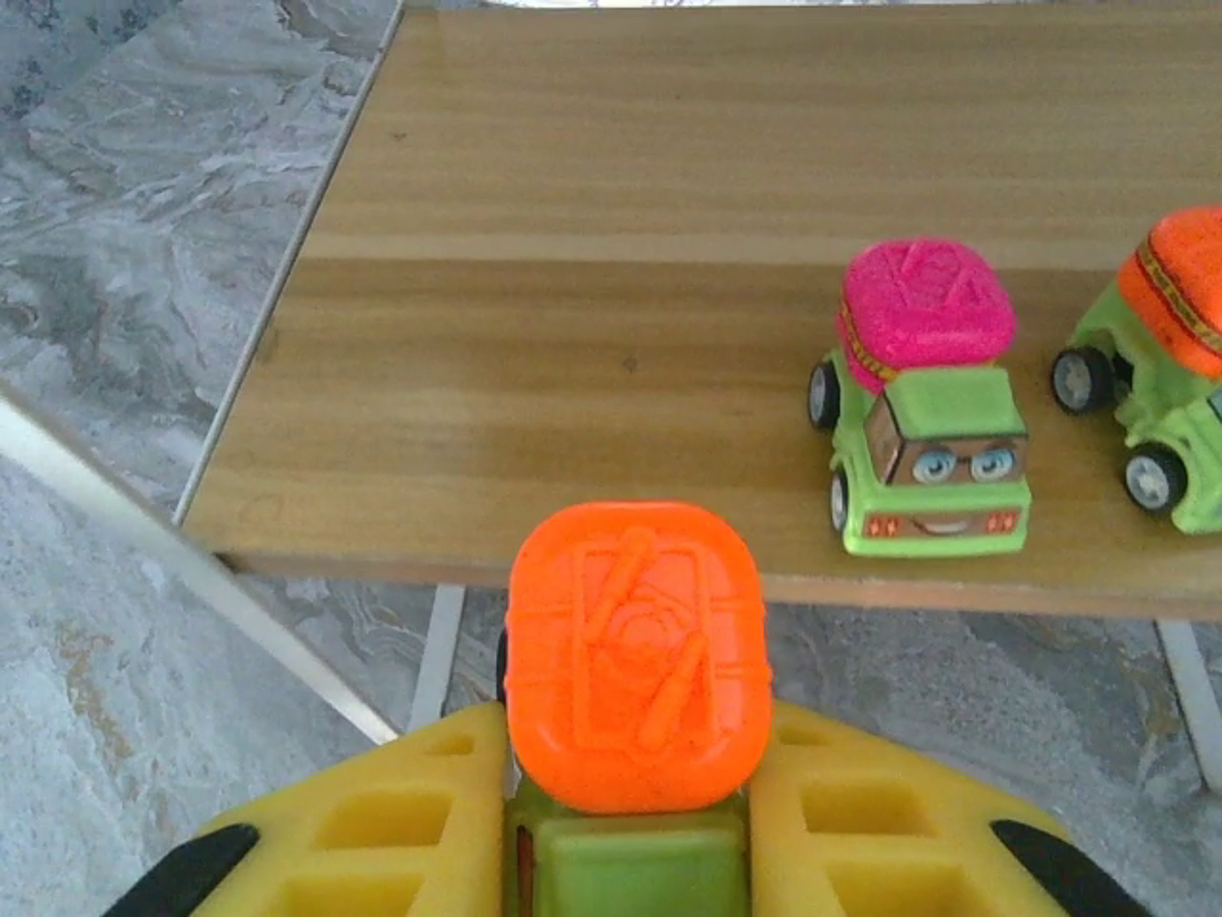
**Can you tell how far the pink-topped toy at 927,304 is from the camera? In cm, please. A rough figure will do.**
Around 12 cm.

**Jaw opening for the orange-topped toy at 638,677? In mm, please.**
Looks like 24 mm.

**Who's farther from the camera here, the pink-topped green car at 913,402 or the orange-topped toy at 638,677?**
I'd go with the pink-topped green car.

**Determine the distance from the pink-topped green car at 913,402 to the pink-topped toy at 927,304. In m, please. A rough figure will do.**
Around 0.02 m.

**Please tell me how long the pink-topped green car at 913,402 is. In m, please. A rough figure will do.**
My estimate is 0.05 m.

